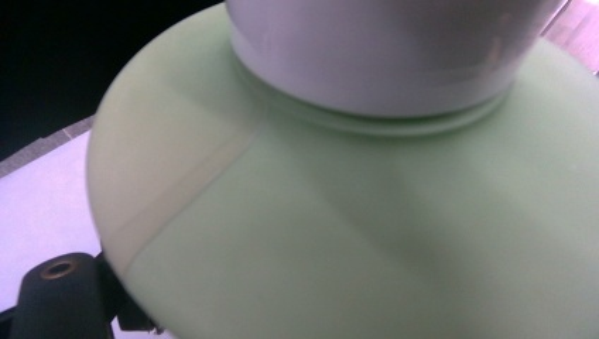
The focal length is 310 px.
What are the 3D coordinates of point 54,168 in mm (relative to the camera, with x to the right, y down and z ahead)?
(-231, 0, 287)

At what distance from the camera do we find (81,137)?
1.020ft

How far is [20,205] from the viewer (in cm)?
26.4

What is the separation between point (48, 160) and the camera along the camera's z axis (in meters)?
0.294

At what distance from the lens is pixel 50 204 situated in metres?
0.264

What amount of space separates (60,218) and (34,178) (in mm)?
62

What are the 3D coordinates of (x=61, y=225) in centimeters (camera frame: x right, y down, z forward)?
(-19.5, 4.6, 25.0)

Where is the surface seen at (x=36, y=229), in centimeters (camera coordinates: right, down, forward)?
(-21.5, 4.9, 24.9)

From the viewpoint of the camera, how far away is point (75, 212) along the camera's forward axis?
0.257 meters

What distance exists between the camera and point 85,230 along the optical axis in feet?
0.806

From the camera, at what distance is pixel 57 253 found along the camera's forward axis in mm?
235

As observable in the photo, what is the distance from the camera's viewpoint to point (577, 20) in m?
1.531

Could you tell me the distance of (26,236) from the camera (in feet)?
0.805
